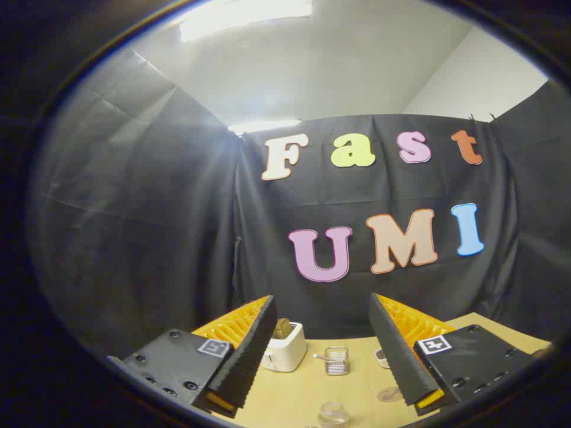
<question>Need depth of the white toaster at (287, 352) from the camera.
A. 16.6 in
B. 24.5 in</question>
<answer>A.</answer>
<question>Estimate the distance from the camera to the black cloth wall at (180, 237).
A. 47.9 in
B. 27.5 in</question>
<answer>B.</answer>
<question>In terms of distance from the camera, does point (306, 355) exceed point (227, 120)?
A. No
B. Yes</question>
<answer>A.</answer>
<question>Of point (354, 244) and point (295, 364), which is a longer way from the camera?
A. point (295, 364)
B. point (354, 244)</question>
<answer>B.</answer>
